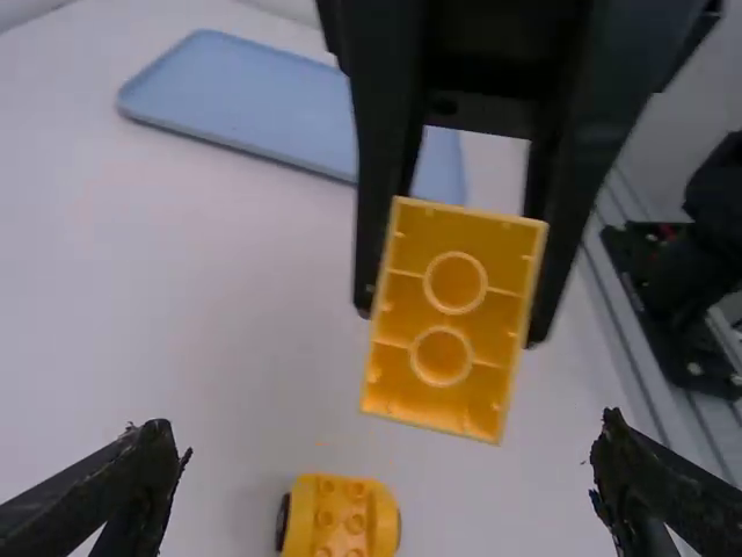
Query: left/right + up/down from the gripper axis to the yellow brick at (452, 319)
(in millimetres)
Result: right 15 mm, then up 23 mm
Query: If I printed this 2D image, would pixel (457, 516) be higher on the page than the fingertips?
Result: no
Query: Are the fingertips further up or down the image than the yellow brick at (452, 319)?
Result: down
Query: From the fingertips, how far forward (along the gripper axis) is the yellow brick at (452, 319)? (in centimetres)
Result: 1.4 cm
